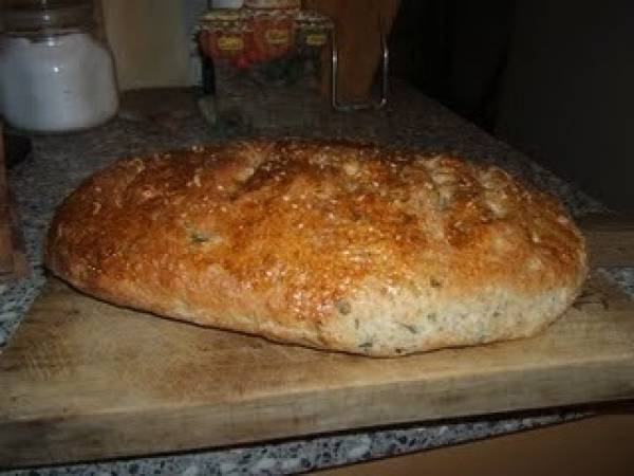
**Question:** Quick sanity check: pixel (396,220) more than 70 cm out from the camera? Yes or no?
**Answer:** no

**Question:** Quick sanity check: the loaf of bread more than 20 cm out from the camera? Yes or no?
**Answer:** yes

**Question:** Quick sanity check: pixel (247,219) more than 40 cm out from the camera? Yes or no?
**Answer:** yes

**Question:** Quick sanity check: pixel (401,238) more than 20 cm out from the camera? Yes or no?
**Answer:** yes

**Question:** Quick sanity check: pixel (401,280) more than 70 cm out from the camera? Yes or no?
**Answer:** no

